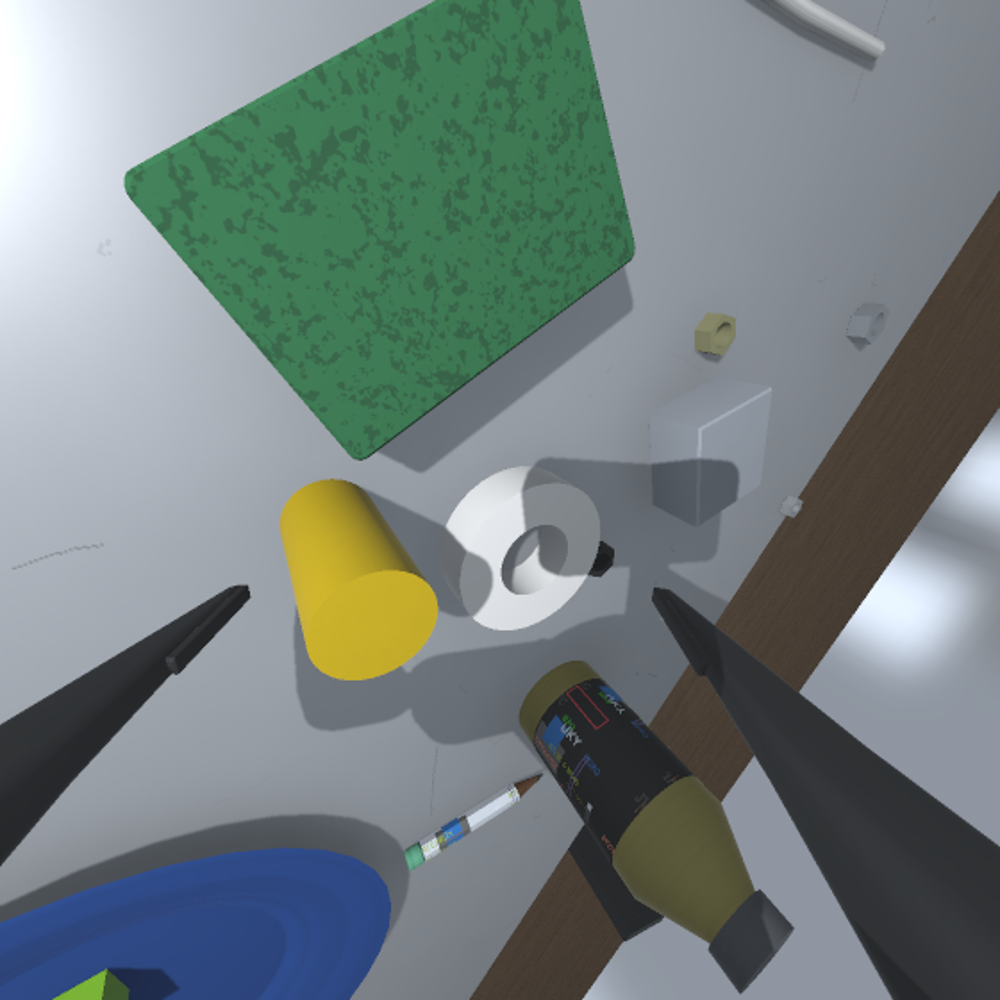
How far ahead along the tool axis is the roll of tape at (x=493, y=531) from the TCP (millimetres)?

41 mm

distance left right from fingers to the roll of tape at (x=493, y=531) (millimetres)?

right by 11 mm

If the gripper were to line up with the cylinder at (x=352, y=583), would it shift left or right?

left

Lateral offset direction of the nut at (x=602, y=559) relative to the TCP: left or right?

right

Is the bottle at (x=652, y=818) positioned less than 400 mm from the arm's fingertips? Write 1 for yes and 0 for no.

1

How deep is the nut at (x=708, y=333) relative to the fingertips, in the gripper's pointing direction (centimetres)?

9.7 cm

